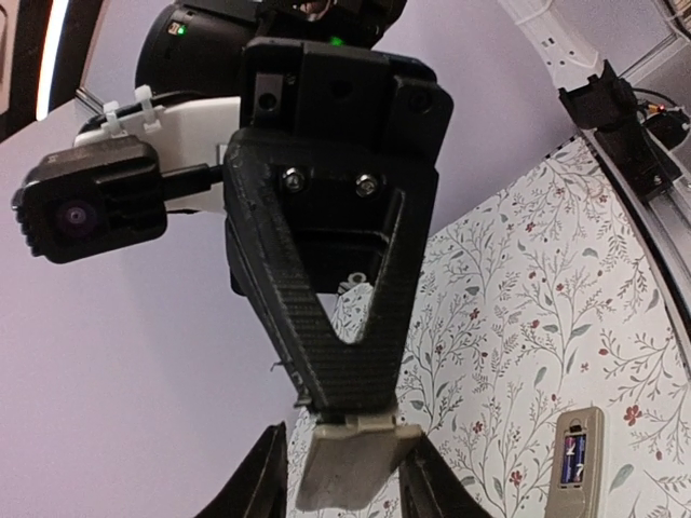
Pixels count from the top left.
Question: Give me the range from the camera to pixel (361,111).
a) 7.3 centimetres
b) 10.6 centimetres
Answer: b

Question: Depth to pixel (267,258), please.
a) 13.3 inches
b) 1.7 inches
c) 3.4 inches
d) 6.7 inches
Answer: c

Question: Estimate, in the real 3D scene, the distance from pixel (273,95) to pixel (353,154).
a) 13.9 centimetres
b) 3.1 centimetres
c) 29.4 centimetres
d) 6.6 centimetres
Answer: b

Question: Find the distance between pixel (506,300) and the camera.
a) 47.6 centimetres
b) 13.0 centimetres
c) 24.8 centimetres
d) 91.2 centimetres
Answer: a

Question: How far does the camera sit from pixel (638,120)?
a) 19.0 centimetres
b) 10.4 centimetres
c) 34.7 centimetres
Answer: c

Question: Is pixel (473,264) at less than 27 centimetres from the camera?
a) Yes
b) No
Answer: b

